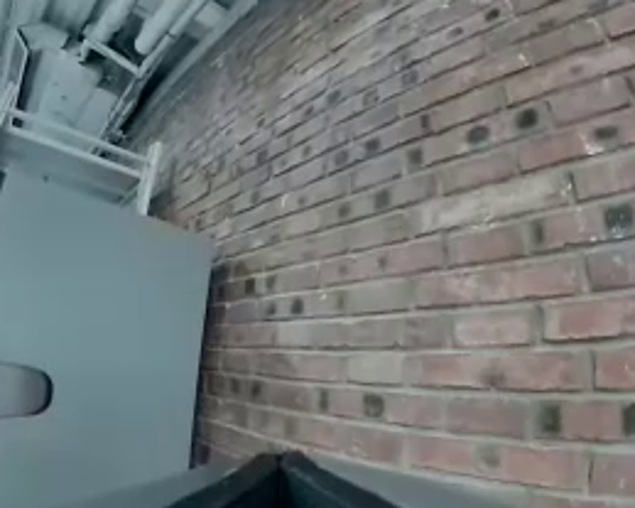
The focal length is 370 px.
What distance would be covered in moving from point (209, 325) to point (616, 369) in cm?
85.3

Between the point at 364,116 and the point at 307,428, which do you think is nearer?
the point at 307,428

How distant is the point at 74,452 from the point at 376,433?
55.1 cm

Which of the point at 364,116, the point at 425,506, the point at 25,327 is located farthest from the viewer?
the point at 364,116

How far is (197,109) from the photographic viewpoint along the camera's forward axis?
1.411 metres

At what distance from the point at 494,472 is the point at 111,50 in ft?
6.838

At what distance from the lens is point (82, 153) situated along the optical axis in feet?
3.899

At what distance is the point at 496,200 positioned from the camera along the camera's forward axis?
51.7 centimetres

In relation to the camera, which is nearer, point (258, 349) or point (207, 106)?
point (258, 349)

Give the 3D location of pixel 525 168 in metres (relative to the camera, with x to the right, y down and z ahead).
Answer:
(0.300, -0.124, 0.498)

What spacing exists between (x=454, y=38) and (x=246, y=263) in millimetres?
662

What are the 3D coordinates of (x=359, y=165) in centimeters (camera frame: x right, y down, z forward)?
(8.3, -17.3, 71.8)

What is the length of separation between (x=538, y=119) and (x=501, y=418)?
423 millimetres

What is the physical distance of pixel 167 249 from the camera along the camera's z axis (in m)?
0.786

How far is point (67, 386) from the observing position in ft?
1.862

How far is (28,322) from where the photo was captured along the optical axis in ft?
1.761

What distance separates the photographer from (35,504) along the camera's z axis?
0.466 metres

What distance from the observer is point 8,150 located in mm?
1050

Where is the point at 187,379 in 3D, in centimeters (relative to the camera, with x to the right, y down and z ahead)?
(-28.8, 28.0, 76.3)

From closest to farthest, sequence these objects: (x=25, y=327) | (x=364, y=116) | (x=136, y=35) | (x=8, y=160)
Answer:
1. (x=25, y=327)
2. (x=364, y=116)
3. (x=8, y=160)
4. (x=136, y=35)

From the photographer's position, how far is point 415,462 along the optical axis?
0.485 metres

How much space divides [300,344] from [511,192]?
0.450 m

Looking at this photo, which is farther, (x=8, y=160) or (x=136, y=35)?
(x=136, y=35)
